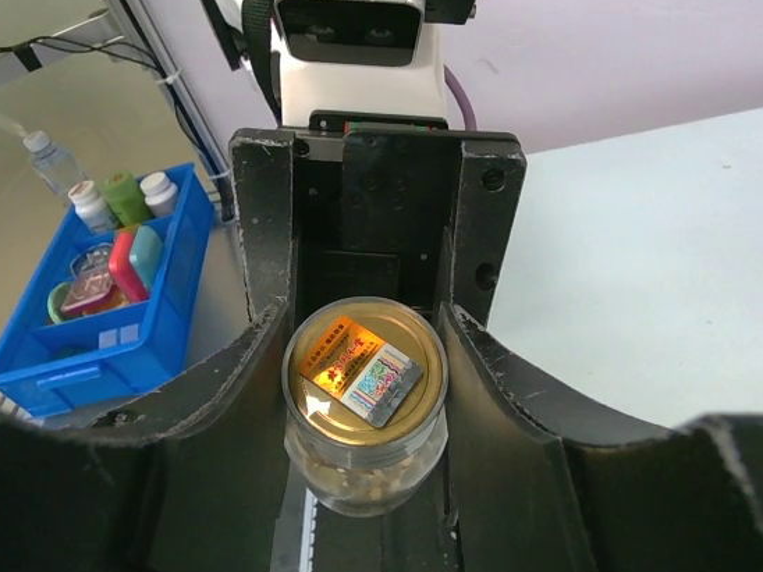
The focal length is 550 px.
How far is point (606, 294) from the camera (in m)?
0.561
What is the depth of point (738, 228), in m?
0.576
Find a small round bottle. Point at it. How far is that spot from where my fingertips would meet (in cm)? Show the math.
Where the fingertips would meet: pixel (366, 313), depth ≈ 14.9 cm
Small round bottle: pixel (91, 206), depth ≈ 77.3 cm
Ahead = object depth - fingertip depth = 77.3 - 14.9 = 62.4 cm
Right of the fingertips ≈ -39.9 cm
Down from the fingertips ≈ -8.1 cm
Straight-line distance = √(ahead² + right² + down²) = √(62.4² + (-39.9)² + (-8.1)²) = 74.5 cm
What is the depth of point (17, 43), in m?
0.680
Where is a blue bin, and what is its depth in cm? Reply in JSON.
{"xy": [50, 366], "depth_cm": 56.6}
